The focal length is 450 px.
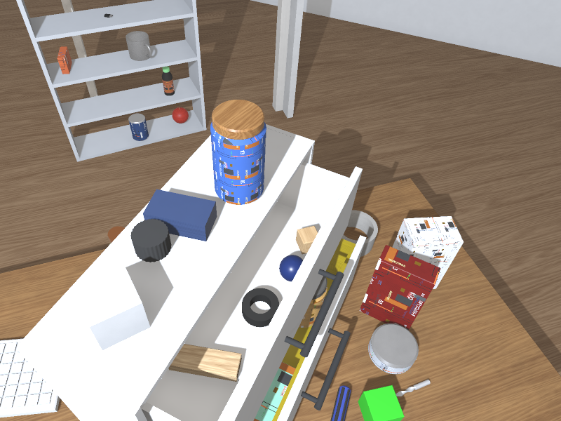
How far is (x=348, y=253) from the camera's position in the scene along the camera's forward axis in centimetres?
82.7

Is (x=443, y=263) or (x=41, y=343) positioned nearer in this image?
(x=41, y=343)

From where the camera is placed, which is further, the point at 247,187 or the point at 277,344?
the point at 247,187

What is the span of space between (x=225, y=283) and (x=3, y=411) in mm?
406

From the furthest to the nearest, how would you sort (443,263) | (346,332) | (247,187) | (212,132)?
(443,263), (346,332), (247,187), (212,132)

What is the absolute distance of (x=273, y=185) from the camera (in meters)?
0.66

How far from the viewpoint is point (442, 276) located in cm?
89.7

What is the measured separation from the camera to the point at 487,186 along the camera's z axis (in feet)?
6.83

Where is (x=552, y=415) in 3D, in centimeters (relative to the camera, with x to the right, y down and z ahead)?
(46.9, 35.2, 77.9)

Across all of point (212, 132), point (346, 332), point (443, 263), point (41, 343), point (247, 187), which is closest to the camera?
point (41, 343)

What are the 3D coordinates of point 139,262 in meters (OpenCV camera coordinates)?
(-0.174, 0.065, 0.562)

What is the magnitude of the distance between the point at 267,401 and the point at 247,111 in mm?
453

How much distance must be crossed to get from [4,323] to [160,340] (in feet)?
1.67

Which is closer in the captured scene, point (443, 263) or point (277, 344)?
point (277, 344)

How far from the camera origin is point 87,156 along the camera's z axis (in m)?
2.04

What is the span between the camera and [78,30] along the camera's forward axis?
1649mm

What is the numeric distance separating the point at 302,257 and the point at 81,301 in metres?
0.39

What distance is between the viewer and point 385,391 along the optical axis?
2.422 feet

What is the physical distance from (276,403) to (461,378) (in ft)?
1.13

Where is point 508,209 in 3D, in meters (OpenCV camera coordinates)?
(1.004, -0.005, 1.991)

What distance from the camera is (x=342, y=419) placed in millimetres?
735

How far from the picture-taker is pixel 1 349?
0.78m

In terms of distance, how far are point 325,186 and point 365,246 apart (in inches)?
9.69
